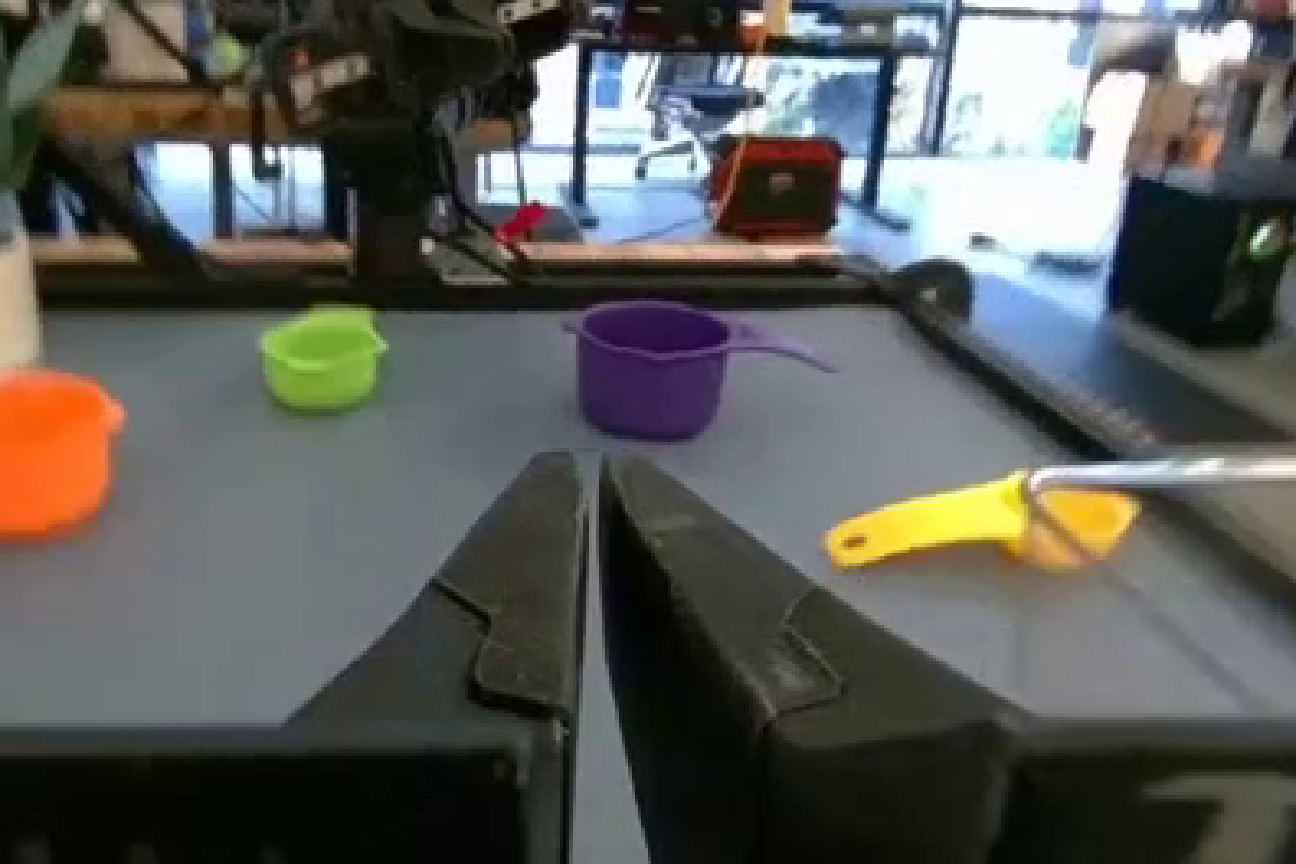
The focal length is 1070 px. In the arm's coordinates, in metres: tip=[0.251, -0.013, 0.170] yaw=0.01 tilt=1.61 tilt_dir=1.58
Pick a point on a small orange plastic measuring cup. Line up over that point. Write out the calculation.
Small orange plastic measuring cup: pixel (47, 410)
Spot straight below the gripper: below the image
Error right in the image ≈ -0.211 m
Error up in the image ≈ 0.344 m
Image right, in the arm's axes = (cos(yaw), sin(yaw)) = (cos(0.01), sin(0.01)) = (1.000, 0.010)
Image up, in the arm's axes = (-sin(yaw), cos(yaw)) = (-0.010, 1.000)
Move = error right × image right + error up × image up = -0.211 × (1.000, 0.010) + 0.344 × (-0.010, 1.000) = (-0.214, 0.342) m
New position = tip + move = (0.251, -0.013) + (-0.214, 0.342) = (0.037, 0.329) m
Length of the move = √((-0.214)² + 0.342²) = 0.403 m
Lined up before the move (within 0.02 m)? 0.403 ≥ 0.02, so no
